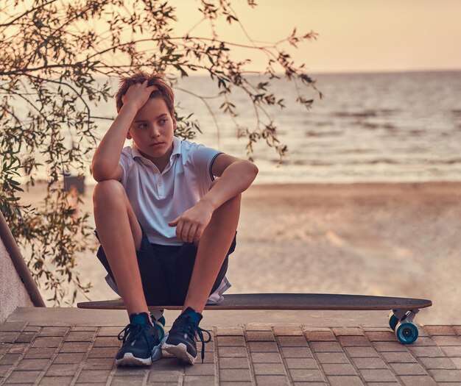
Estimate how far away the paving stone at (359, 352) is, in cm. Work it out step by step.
Edges: (345, 351), (376, 351)
Actual span ~ 13.7 cm
Span in pixels = 376 - 345 = 31 px
Focal length ~ 800 px
Distance = focal length * actual span / span in pixels = 800 * 13.7 / 31 = 353.5 cm
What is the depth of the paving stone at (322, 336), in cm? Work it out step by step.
Edges: (305, 336), (334, 336)
Actual span ~ 14.1 cm
Span in pixels = 334 - 305 = 29 px
Distance = focal length * actual span / span in pixels = 800 * 14.1 / 29 = 389.0 cm
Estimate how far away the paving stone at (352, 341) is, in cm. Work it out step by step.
Edges: (338, 341), (369, 341)
Actual span ~ 14.0 cm
Span in pixels = 369 - 338 = 31 px
Distance = focal length * actual span / span in pixels = 800 * 14.0 / 31 = 361.3 cm
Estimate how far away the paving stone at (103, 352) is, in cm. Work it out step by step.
Edges: (88, 353), (116, 352)
Actual span ~ 12.2 cm
Span in pixels = sqrt((116 - 88)**2 + (353 - 352)**2) = 28 px
Distance = focal length * actual span / span in pixels = 800 * 12.2 / 28 = 348.6 cm
